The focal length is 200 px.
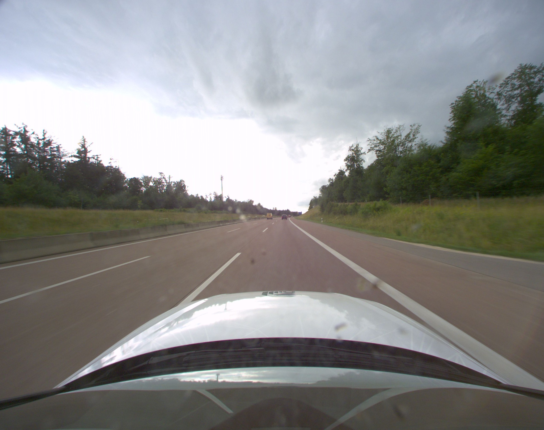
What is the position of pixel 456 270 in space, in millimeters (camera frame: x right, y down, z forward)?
(4774, 1469, 5387)

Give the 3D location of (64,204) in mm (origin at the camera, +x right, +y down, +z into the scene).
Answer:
(-59519, -2483, 57378)

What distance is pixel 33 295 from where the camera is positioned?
4099 mm

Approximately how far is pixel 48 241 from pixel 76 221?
1332 inches

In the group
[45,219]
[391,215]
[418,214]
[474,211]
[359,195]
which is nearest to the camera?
[474,211]

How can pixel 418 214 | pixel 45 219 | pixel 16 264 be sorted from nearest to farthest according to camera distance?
pixel 16 264
pixel 418 214
pixel 45 219

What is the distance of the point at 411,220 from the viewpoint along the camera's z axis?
1733 centimetres

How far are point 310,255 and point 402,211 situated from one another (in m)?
18.0

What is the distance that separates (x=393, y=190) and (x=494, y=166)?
47.7 ft

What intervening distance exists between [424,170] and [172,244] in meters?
29.3

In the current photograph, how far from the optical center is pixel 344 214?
124ft

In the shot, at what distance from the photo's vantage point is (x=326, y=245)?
402 inches

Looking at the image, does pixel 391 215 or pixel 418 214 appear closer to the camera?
pixel 418 214

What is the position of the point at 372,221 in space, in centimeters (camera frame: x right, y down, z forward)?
(1082, 88, 2275)

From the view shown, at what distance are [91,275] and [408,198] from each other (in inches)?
1306

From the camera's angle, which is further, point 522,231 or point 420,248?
point 522,231

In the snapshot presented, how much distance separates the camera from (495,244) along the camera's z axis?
9.43 meters

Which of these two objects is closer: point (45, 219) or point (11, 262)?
point (11, 262)

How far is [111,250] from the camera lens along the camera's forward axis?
31.8ft

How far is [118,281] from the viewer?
4.87 meters

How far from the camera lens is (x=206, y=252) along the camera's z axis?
8571 millimetres

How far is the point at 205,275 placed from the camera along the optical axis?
5.23 metres

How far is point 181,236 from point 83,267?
9.87 meters
